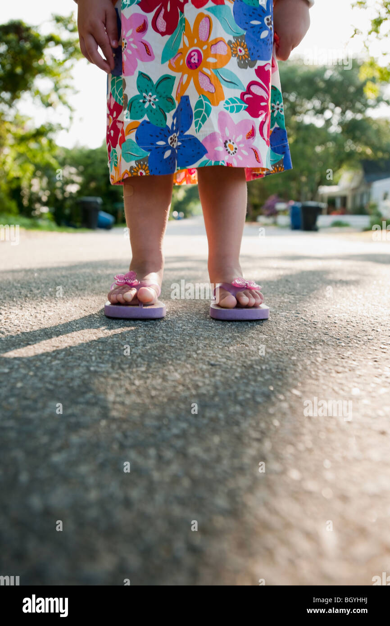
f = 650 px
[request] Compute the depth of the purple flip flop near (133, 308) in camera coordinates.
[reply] approximately 81.8 cm
